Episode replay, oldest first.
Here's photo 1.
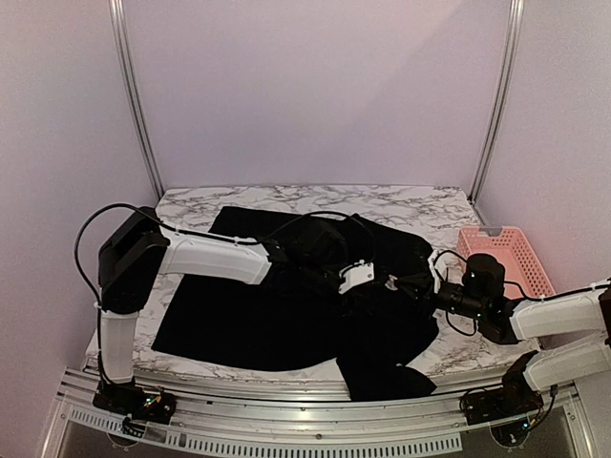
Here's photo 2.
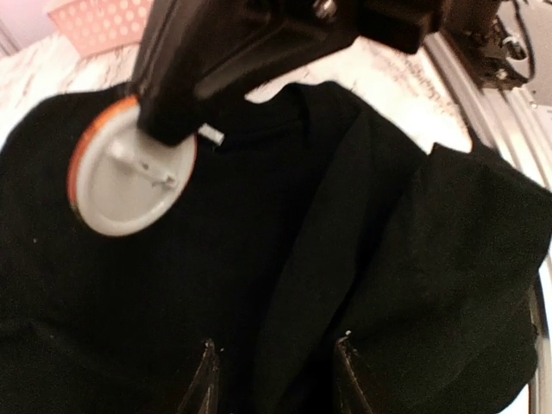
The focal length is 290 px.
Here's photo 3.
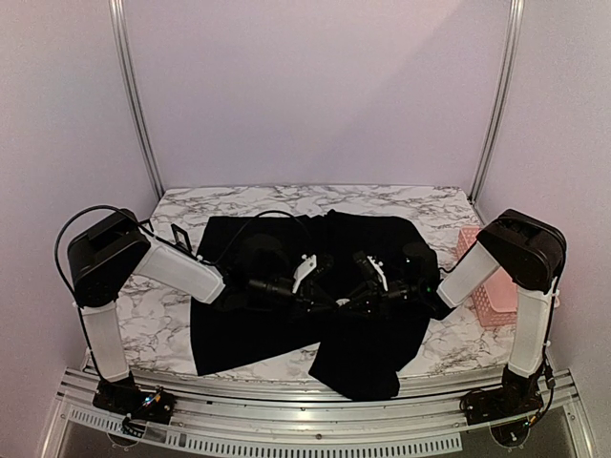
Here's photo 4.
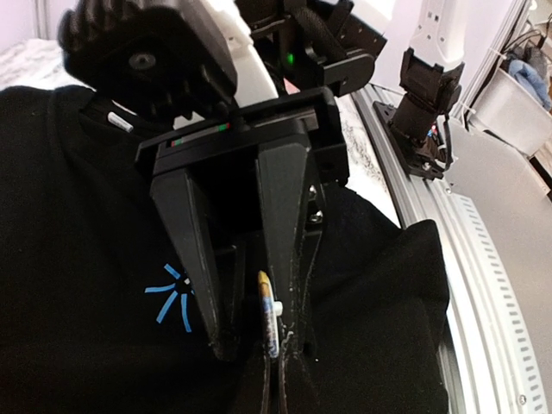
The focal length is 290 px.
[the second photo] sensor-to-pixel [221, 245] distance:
16 centimeters.
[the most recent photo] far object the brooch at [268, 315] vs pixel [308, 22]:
Pixel [308, 22].
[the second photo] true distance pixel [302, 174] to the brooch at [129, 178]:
12 centimeters.
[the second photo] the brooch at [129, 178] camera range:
7 centimeters.
